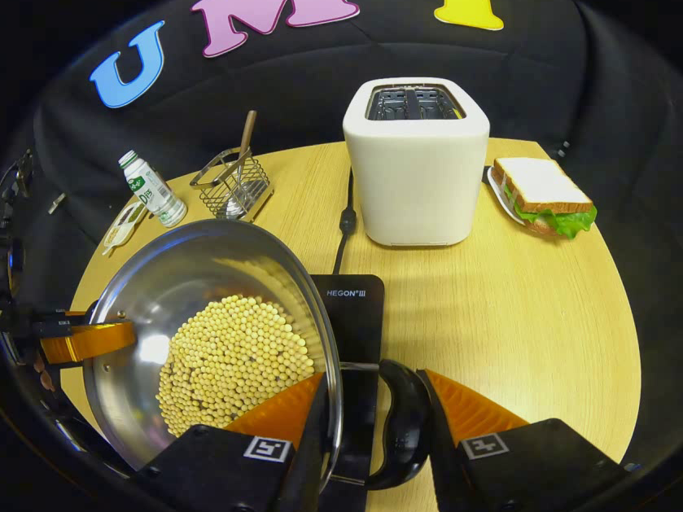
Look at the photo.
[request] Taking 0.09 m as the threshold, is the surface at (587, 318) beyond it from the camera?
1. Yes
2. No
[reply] 1
